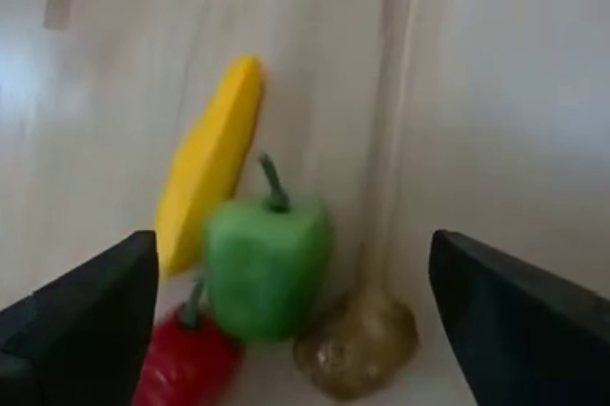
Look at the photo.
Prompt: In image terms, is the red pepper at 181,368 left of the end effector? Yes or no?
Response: yes

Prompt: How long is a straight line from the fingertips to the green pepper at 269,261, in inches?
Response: 0.3 in

